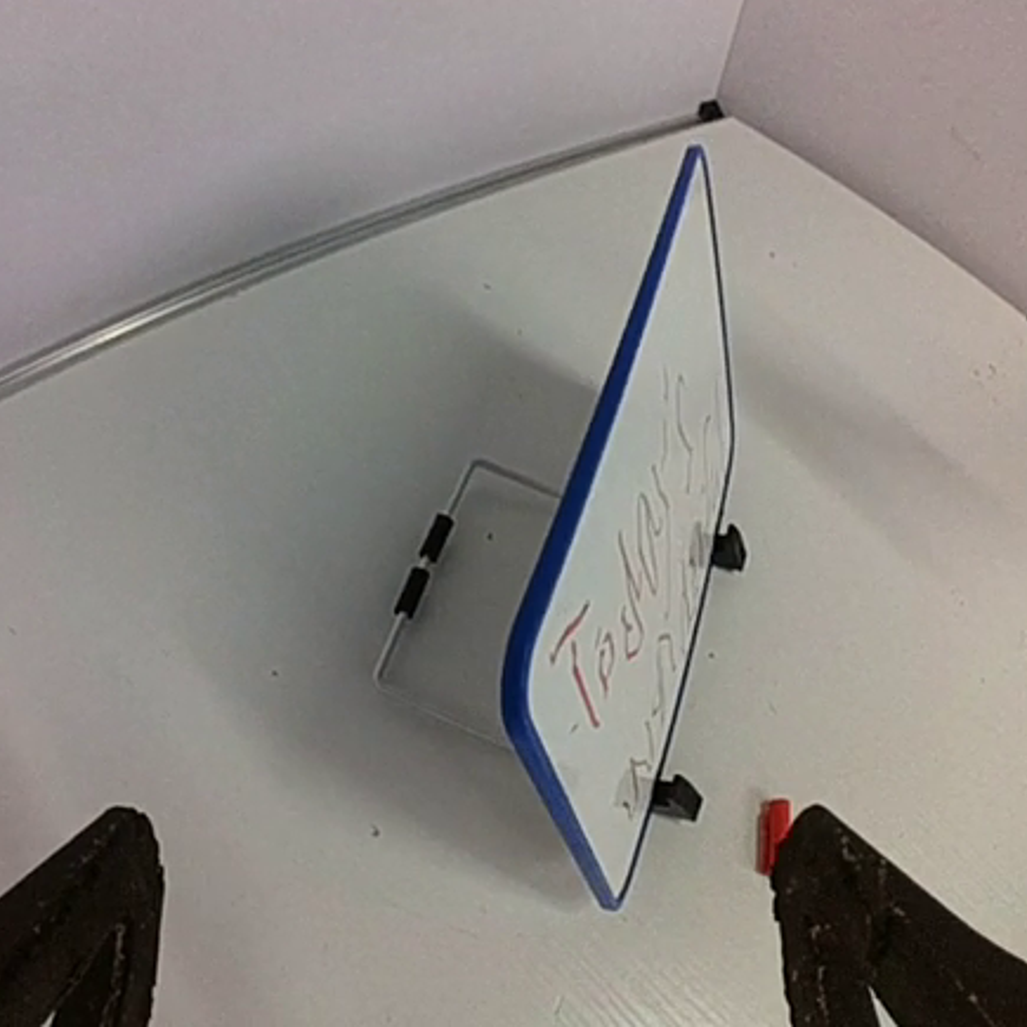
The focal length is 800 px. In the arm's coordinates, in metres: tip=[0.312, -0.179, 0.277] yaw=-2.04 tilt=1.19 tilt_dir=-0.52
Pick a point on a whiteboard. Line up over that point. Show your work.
Whiteboard: pixel (607, 615)
Where the gripper would land: (411, 991)
Error right in the image ≈ 0.051 m
Error up in the image ≈ 0.100 m
Image right, in the arm's axes = (cos(yaw), sin(yaw)) = (cos(-2.04), sin(-2.04)) = (-0.452, -0.892)
Image up, in the arm's axes = (-sin(yaw), cos(yaw)) = (0.892, -0.452)
Move = error right · image right + error up · image up = 0.051 · (-0.452, -0.892) + 0.100 · (0.892, -0.452) = (0.066, -0.091) m
New position = tip + move = (0.312, -0.179) + (0.066, -0.091) = (0.378, -0.270) m
Length of the move = √(0.066² + (-0.091)²) = 0.112 m
Already lined up (within 0.02 m)? 0.112 ≥ 0.02, so no
